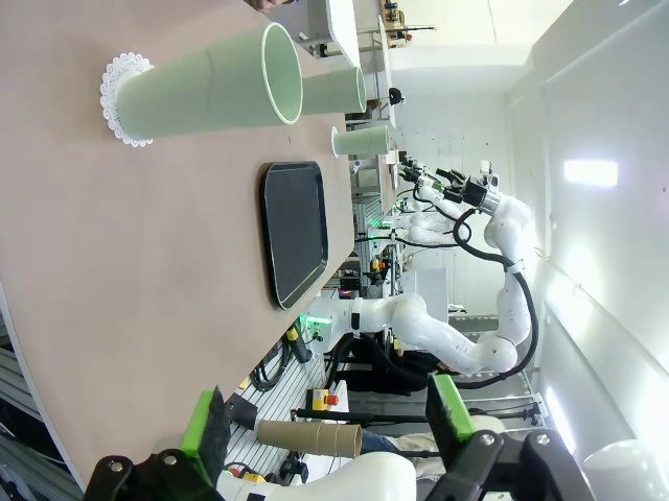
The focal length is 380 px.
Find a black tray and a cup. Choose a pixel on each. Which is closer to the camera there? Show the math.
Black tray: at (291, 185), depth ≈ 68.6 cm
Cup: at (240, 82), depth ≈ 25.1 cm
Compare the depths: 25.1 < 68.6
Closer: cup
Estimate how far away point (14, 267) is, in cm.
19.6
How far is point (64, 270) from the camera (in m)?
0.244
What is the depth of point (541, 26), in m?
3.215
